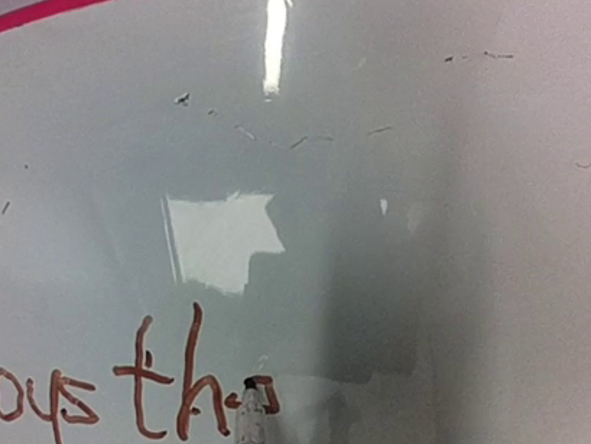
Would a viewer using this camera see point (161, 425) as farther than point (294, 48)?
Yes

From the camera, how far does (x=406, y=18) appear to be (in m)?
0.122

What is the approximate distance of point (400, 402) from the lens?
5.44 inches

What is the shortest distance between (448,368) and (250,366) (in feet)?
0.189

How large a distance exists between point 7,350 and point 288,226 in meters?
0.108

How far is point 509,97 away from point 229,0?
0.259 feet

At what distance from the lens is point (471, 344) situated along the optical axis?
0.135m

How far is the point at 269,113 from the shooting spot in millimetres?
127

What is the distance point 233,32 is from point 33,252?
0.090m

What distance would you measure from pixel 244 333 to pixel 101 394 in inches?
2.17

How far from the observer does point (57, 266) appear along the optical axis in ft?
0.465

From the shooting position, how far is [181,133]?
131 mm

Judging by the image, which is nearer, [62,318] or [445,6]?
[445,6]

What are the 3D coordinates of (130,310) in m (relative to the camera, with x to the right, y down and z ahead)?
(-0.049, 0.026, 0.140)

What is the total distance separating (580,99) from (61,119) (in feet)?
0.491

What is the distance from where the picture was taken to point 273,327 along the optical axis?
13.6 centimetres

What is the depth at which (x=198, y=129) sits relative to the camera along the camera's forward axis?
130 millimetres

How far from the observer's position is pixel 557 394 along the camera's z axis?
136mm

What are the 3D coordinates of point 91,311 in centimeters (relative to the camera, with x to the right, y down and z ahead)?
(-6.2, 2.7, 14.2)

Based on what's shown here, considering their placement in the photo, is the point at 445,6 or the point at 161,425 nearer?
the point at 445,6

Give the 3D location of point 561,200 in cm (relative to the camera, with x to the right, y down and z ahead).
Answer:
(7.5, -0.8, 12.8)
